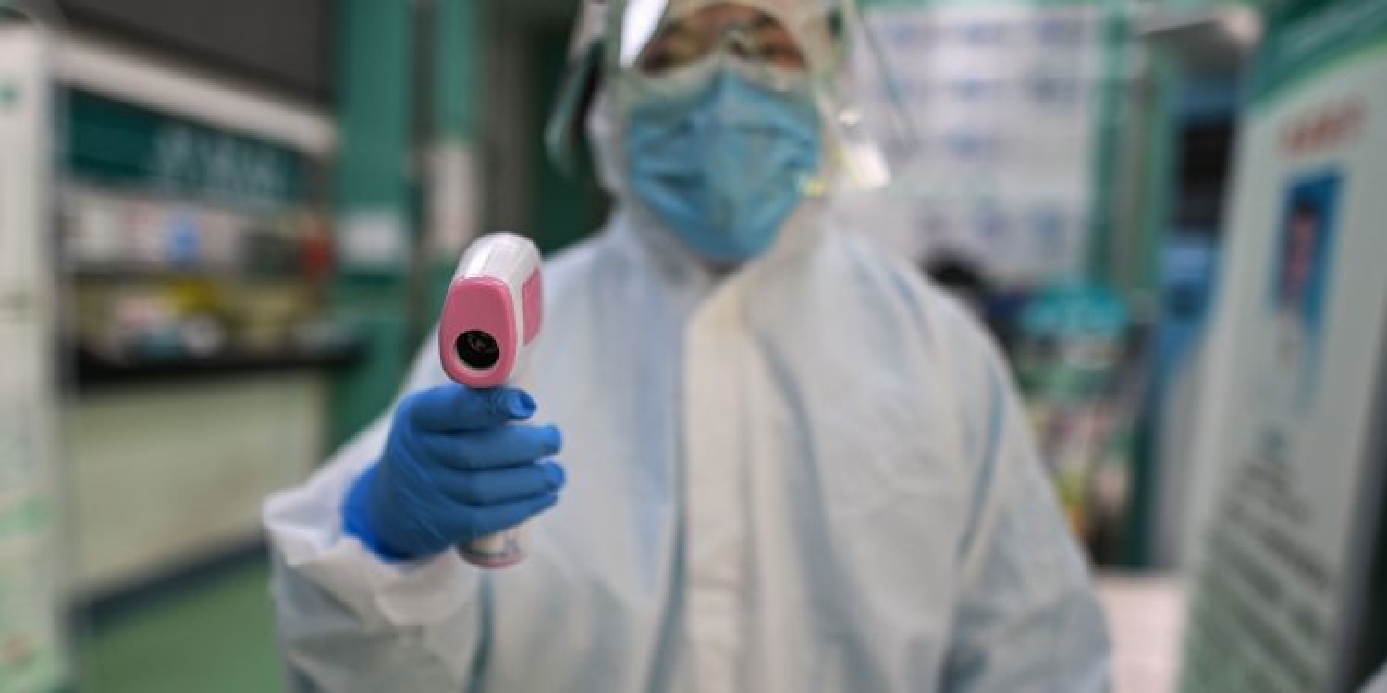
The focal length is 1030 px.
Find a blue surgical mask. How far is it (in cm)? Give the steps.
Pixel: (724, 163)
Edge pixels: (631, 187), (818, 137)
Size in the image = √((818 - 631)² + (187 - 137)²) = 194 px
Actual size ≈ 12.7 cm
Distance = focal length × actual size / size in the image = 1030 × 12.7 / 194 = 67.4 cm
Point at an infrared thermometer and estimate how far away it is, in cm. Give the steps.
Pixel: (490, 340)
Edge pixels: (490, 566), (494, 233)
Size in the image = √((494 - 490)² + (566 - 233)²) = 333 px
Actual size ≈ 14.5 cm
Distance = focal length × actual size / size in the image = 1030 × 14.5 / 333 = 44.8 cm
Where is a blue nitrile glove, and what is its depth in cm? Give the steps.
Pixel: (454, 472)
Edge pixels: (346, 527), (552, 425)
Size in the image = √((552 - 346)² + (527 - 425)²) = 230 px
Actual size ≈ 11.3 cm
Distance = focal length × actual size / size in the image = 1030 × 11.3 / 230 = 50.6 cm
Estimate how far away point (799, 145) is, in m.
0.69
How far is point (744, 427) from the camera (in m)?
0.69
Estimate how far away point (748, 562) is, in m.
0.67
